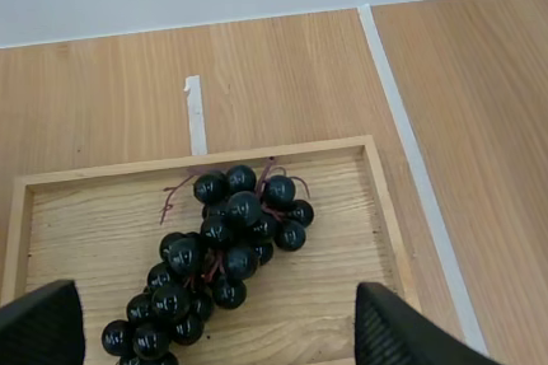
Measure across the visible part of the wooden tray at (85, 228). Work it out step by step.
Physical size ≈ 25.8 cm
Edge pixels: (3, 300), (403, 249)
Apparent size = √((403 − 3)² + (300 − 249)²) = 403 px
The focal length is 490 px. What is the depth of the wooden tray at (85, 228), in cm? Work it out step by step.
Depth = focal length × physical size / apparent size = 490 × 25.8 / 403 = 31.4 cm
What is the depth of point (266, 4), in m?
0.441
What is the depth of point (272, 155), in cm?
35.9
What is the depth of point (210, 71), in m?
0.423
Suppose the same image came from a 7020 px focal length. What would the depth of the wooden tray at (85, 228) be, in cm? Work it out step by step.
Depth = focal length × physical size / apparent size = 7020 × 25.8 / 403 = 449.4 cm
